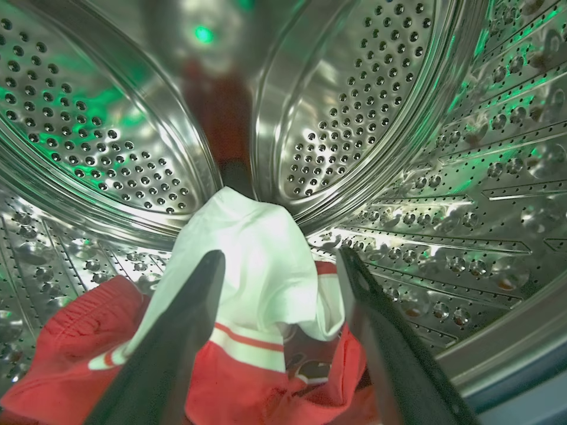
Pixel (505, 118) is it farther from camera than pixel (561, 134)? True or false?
True
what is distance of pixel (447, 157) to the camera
0.284 meters
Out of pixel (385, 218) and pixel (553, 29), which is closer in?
Pixel (553, 29)
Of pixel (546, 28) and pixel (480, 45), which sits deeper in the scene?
Pixel (480, 45)
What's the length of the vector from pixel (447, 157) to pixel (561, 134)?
0.093 meters
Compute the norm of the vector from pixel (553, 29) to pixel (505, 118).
0.070 meters
